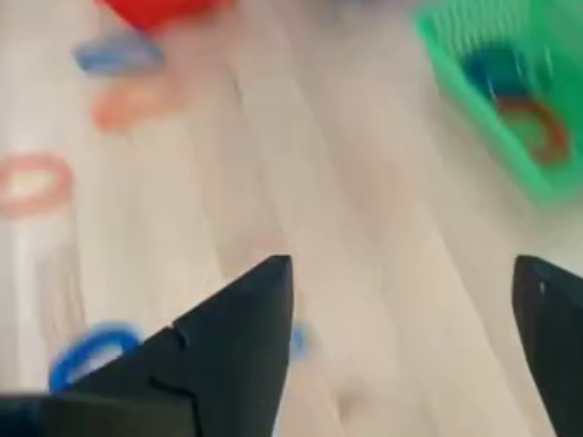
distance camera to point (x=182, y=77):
17.6 in
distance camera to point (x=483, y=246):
13.1 in
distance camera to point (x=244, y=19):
18.0 in
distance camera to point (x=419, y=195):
14.0 in
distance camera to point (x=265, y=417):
3.3 in
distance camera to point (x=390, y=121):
15.1 in
